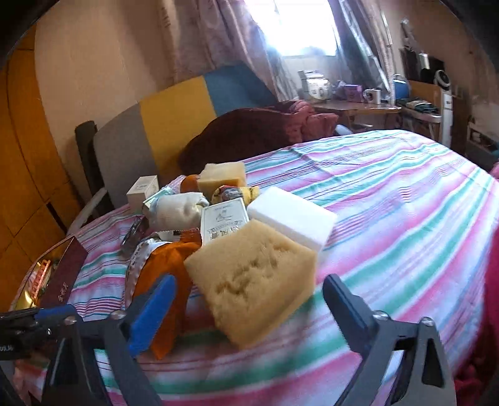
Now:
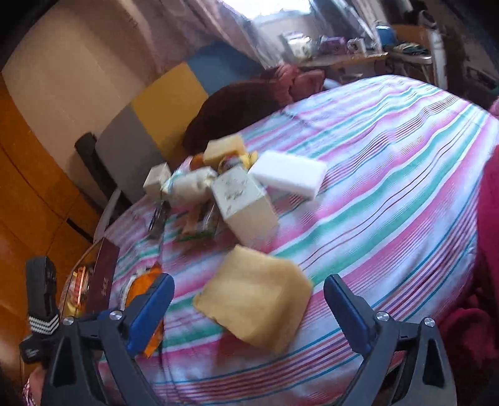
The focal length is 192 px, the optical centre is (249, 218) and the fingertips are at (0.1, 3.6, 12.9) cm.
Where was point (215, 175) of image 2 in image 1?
[207, 204]
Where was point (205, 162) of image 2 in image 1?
[199, 186]
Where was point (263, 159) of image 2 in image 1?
[265, 196]
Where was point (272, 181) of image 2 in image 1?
[272, 225]
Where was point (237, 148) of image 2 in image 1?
[238, 178]
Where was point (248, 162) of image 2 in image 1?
[248, 196]
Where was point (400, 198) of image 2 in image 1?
[413, 265]
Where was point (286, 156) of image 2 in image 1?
[291, 198]
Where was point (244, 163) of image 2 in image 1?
[243, 196]
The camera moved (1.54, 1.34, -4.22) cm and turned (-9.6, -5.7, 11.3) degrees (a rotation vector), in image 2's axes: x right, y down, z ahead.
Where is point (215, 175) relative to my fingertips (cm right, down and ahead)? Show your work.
Match in image 1: (207, 204)
Lens distortion: small
With the camera's turn undone = (207, 204) rotated by (9.6, 5.7, -11.3) degrees = (221, 178)
Disparity in x = 221 - 215 = 6 px, too small to triangulate
Depth by eye: about 28.4 cm
Right of the camera: about -5.1 cm
Down from the camera: about -6.5 cm
Offset = (right, down, depth) - fingertips = (-5.1, -6.5, 28.4) - (0.1, 3.6, 12.9) = (-5.2, -10.1, 15.5) cm
Between the fingers? no
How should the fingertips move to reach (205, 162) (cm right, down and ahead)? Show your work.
Match in image 1: (199, 186)
Lens distortion: small
With the camera's turn undone = (199, 186) rotated by (9.6, 5.7, -11.3) degrees = (209, 162)
Disparity in x = 209 - 205 = 4 px, too small to triangulate
Depth by eye: about 31.9 cm
Right of the camera: about -7.6 cm
Down from the camera: about -9.7 cm
Offset = (right, down, depth) - fingertips = (-7.6, -9.7, 31.9) - (0.1, 3.6, 12.9) = (-7.7, -13.3, 19.0) cm
Between the fingers? no
